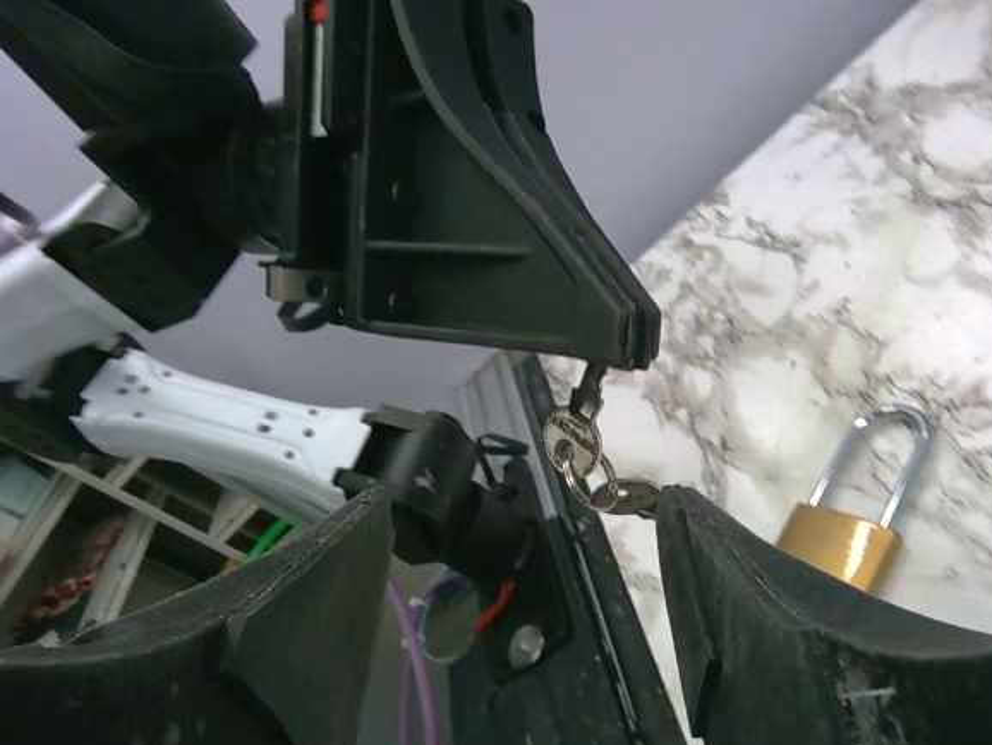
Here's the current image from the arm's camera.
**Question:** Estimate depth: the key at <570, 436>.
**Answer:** 6.7 inches.

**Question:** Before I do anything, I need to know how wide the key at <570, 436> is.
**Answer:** 0.6 inches.

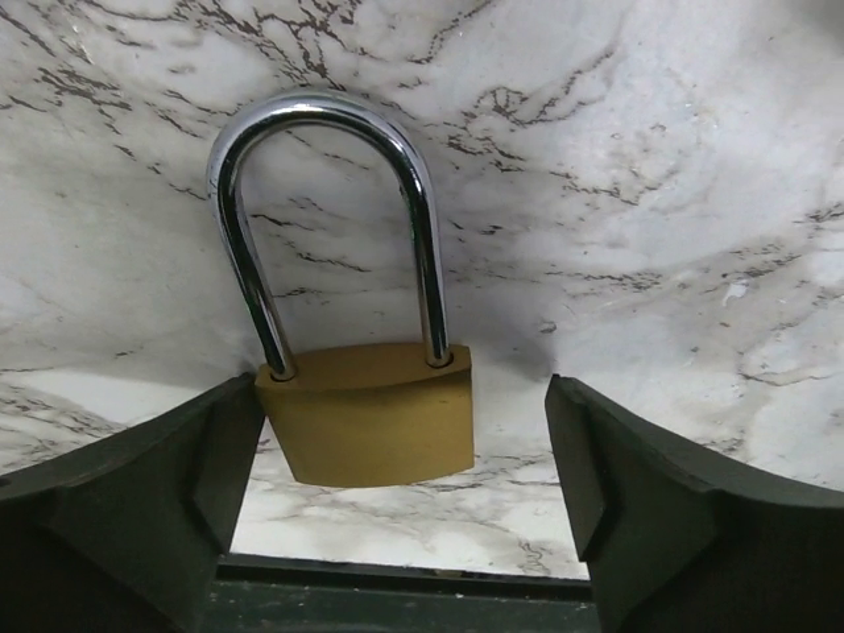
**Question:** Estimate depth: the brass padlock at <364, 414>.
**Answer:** 5.4 inches.

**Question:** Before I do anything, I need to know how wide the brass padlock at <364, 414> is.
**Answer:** 1.9 inches.

